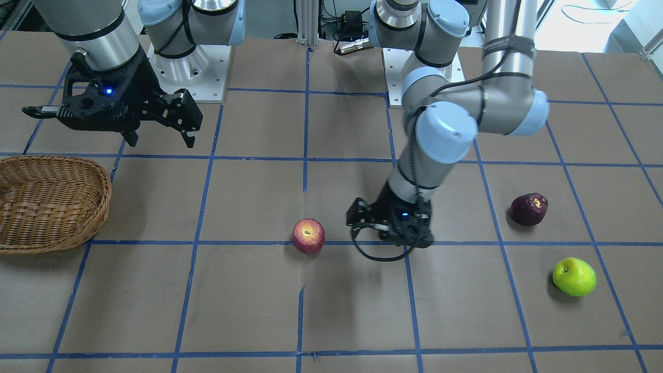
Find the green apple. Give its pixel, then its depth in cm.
(574, 276), 76.8 cm
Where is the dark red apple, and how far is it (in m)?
(527, 210), 0.850 m
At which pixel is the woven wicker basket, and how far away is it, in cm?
(47, 203), 85.4 cm
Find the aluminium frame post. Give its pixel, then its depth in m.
(306, 11), 1.090 m
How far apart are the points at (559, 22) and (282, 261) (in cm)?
287.6
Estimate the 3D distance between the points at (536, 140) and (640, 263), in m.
0.394
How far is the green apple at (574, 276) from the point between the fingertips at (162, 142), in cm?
85.1
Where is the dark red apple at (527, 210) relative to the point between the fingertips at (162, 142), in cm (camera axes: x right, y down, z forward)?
72.9, 12.4, 27.3
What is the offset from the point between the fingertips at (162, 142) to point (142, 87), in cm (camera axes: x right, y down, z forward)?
3.3, -5.2, -12.4
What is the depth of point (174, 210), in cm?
87.8
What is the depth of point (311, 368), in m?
0.720
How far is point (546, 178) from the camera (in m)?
0.981
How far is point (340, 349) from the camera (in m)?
0.742
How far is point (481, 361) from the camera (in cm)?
74.1
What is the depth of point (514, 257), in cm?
86.1
